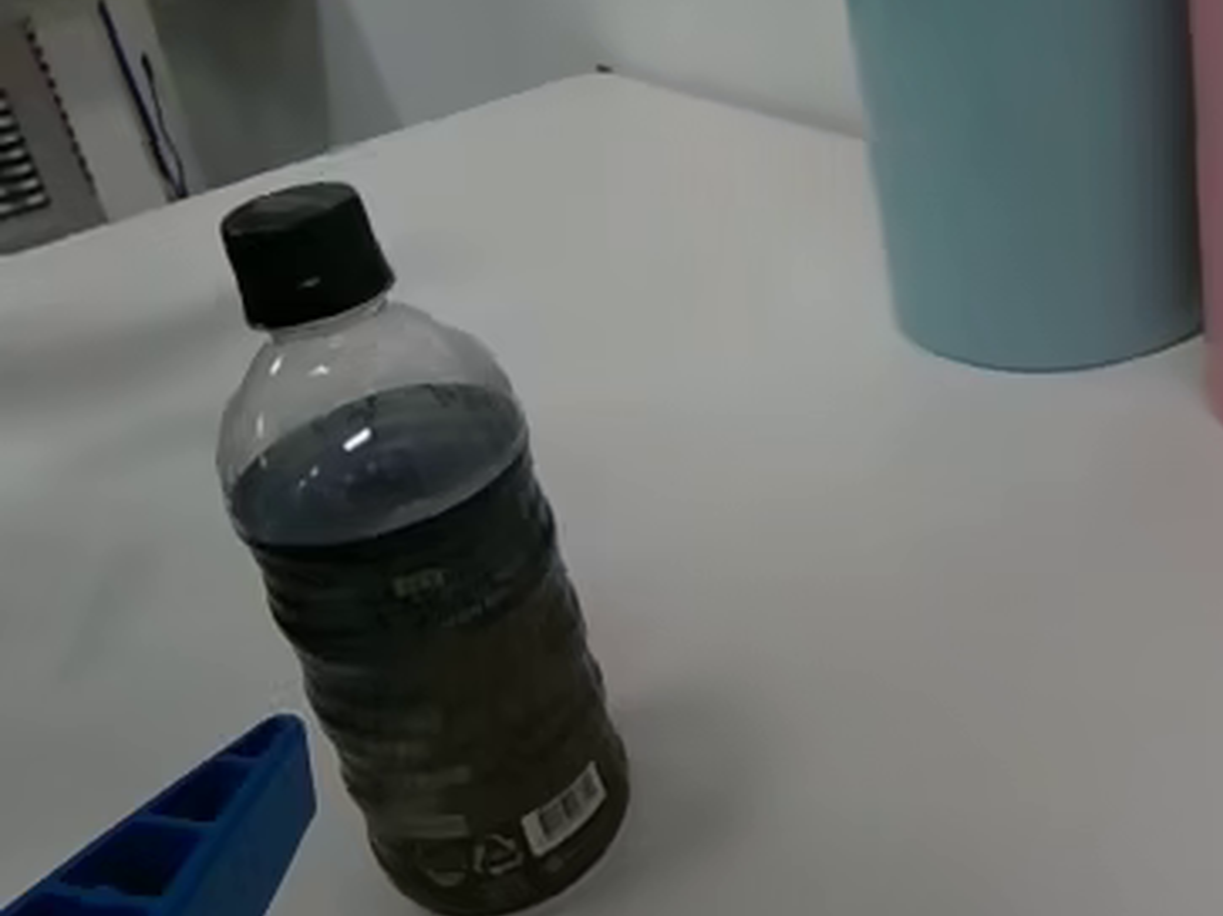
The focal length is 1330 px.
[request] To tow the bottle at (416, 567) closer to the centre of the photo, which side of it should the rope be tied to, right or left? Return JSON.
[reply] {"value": "right"}
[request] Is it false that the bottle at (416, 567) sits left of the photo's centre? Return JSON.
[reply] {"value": "no"}
